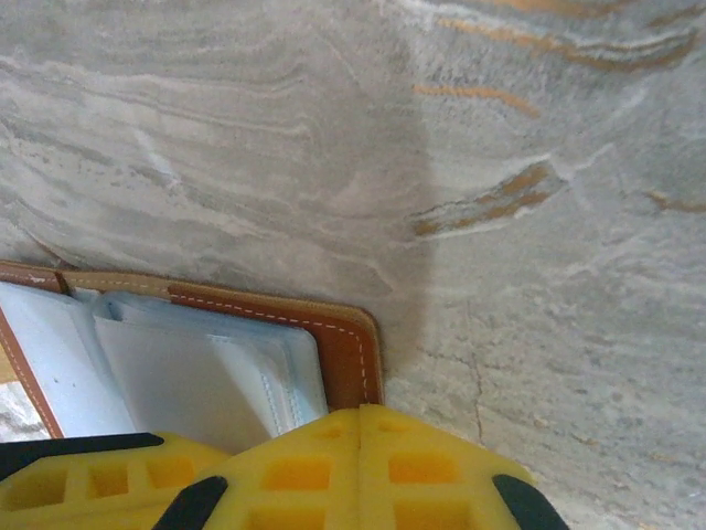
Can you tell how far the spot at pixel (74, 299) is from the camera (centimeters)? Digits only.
12.9

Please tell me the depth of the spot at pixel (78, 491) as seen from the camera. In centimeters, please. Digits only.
8.8

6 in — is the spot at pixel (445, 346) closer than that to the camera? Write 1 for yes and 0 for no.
1

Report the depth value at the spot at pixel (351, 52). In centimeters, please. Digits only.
6.7

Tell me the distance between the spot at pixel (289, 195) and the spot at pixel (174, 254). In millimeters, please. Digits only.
42

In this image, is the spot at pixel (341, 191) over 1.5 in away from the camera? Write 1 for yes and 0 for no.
1

